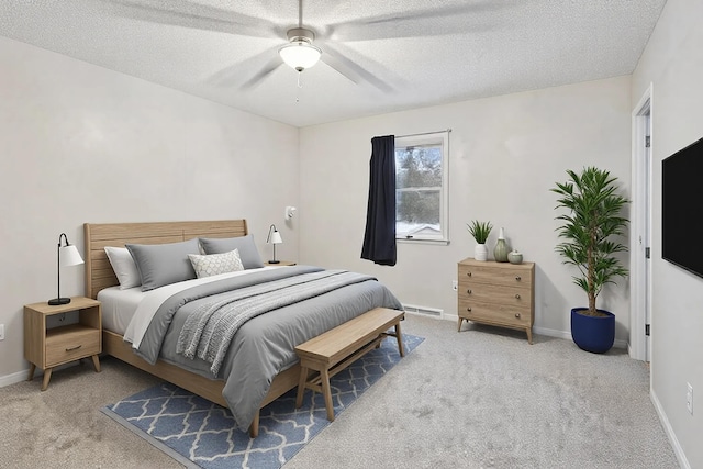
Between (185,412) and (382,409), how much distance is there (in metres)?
1.26

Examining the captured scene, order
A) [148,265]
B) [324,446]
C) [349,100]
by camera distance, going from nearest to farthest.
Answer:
[324,446] < [148,265] < [349,100]

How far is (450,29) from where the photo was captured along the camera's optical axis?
2.65 metres

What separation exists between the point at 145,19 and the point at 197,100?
5.44 feet

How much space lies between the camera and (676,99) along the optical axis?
2086 mm

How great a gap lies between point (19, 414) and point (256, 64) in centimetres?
302

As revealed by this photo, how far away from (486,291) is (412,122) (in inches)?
87.2

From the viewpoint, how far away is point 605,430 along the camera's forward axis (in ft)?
7.32

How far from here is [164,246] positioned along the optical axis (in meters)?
3.46

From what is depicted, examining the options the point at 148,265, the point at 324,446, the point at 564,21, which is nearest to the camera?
the point at 324,446

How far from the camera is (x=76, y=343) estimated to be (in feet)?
9.45

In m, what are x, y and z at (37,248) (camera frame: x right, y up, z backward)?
(-2.44, -0.11, -2.98)

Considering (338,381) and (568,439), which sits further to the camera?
(338,381)

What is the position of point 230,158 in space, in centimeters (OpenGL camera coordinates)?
(-144, 90, -455)

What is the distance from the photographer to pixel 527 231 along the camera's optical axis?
402 centimetres

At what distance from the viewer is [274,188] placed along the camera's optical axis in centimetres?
521

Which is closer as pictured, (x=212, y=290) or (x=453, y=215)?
(x=212, y=290)

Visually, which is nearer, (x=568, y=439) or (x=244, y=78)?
(x=568, y=439)

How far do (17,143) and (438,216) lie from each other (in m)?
4.01

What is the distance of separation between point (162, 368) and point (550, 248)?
366cm

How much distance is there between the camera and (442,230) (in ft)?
15.0

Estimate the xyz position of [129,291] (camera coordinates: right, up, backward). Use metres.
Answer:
(-1.84, -0.47, -3.16)

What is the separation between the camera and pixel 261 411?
2.43 metres
